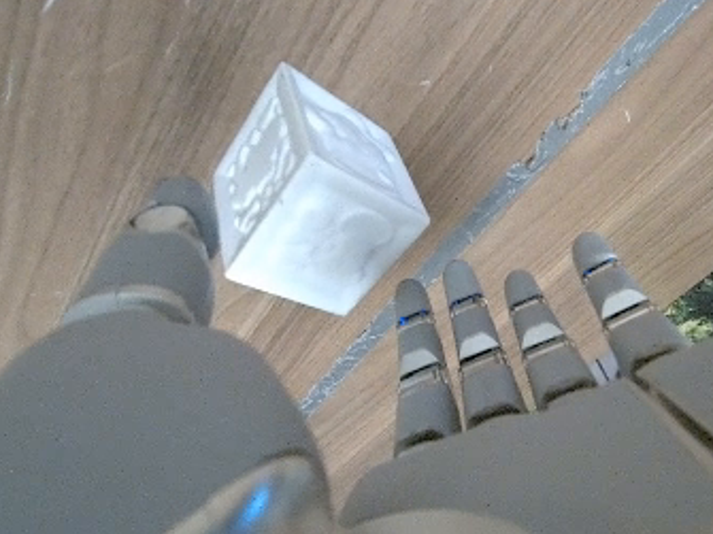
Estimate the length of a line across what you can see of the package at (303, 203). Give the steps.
Actual size ≈ 7.4 cm
Endpoints: (228, 151), (393, 264)
Size in the image = √((393 - 228)² + (264 - 151)²) = 200 px
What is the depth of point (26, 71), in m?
0.15
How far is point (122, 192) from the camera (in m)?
0.18
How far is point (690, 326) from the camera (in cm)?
42.3
